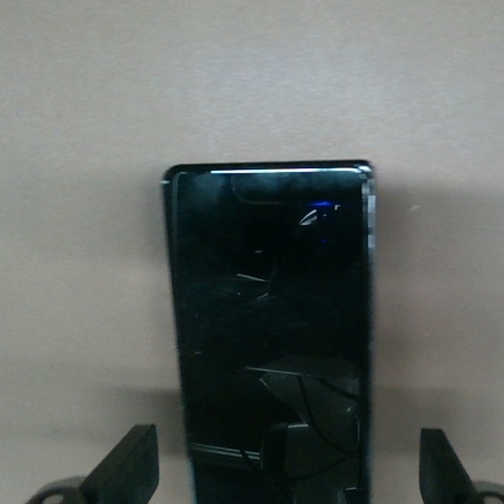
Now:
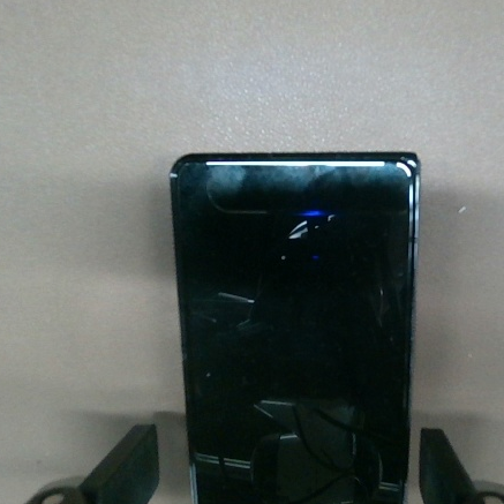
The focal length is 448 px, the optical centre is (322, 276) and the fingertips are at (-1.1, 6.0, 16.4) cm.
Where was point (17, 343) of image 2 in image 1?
[36, 327]
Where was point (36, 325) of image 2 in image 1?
[51, 312]
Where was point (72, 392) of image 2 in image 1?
[84, 370]
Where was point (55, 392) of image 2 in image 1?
[70, 370]
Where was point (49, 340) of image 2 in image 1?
[63, 325]
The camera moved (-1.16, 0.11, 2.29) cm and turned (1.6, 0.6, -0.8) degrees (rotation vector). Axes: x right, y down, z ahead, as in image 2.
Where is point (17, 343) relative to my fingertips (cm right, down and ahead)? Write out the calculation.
In image 1: (36, 327)
Lens distortion: small
With the camera's turn undone = (36, 327) rotated by (-1.6, -0.6, 0.8) degrees = (28, 336)
Parallax in x = 28 - 17 = 11 px
Pixels from centre = 28 - 322 = -294 px
Depth = (focal length * move right - pixels from centre * move ahead) / parallax = (448 * (-1.16) - (-294) * 2.29) / 11 = (-519.68 - (-673.26)) / 11 = 153.58 / 11 = 14.0 cm
Right of the camera = (x - centre x) * depth / focal length = (17 - 322) * 14.0 / 448 = -9.5 cm
Down from the camera = (y - centre y) * depth / focal length = (343 - 276) * 14.0 / 448 = 2.1 cm
Offset = (right, down, depth) - fingertips = (-9.5, 2.1, 14.0) - (-1.1, 6.0, 16.4) = (-8.4, -3.9, -2.4) cm
Would closing now pinch that exact spot? no
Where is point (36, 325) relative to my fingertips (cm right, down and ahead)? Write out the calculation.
In image 1: (51, 312)
Lens distortion: small
With the camera's turn undone = (51, 312) rotated by (-1.6, -0.6, 0.8) degrees = (43, 321)
Parallax in x = 43 - 36 = 7 px, too small to triangulate
Depth ≈ 14.7 cm
Right of the camera = (x - centre x) * depth / focal length = (36 - 322) * 14.7 / 448 = -9.4 cm
Down from the camera = (y - centre y) * depth / focal length = (325 - 276) * 14.7 / 448 = 1.6 cm
Offset = (right, down, depth) - fingertips = (-9.4, 1.6, 14.7) - (-1.1, 6.0, 16.4) = (-8.3, -4.4, -1.7) cm
Would closing now pinch that exact spot? no
